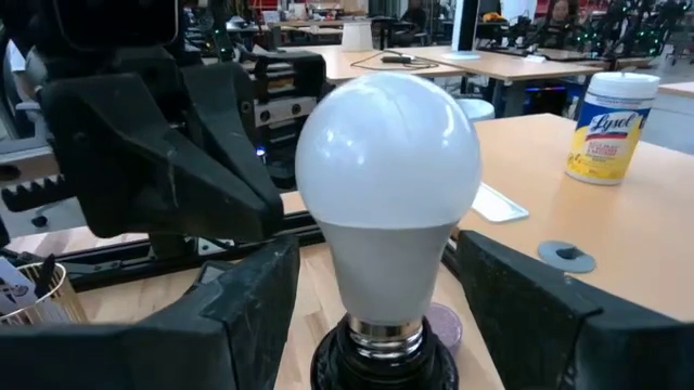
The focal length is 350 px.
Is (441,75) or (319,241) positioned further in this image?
(441,75)

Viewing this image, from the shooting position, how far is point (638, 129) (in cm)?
65.9

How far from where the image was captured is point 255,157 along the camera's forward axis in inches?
4.50

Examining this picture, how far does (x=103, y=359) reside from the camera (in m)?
0.034

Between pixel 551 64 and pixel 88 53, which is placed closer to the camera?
pixel 88 53

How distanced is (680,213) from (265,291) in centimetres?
80.3

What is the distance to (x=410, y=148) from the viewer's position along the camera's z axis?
95 mm

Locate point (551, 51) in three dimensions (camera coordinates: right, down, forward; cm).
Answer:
(169.2, -114.8, 285.3)

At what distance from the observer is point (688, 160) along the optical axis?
2.689 ft

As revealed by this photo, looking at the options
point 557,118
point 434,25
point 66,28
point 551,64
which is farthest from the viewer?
point 434,25

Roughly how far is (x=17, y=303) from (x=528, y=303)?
40.6cm

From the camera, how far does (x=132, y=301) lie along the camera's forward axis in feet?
1.436

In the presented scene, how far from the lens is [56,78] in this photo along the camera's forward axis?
126 mm

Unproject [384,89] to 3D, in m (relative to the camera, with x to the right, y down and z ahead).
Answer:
(0.011, -0.030, 0.102)

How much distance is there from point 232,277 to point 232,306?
0.041 feet

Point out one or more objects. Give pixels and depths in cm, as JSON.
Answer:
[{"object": "socket", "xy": [382, 375], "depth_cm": 11.2}]

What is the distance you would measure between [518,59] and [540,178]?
234.6 centimetres

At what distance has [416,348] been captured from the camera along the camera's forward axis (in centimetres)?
11.5
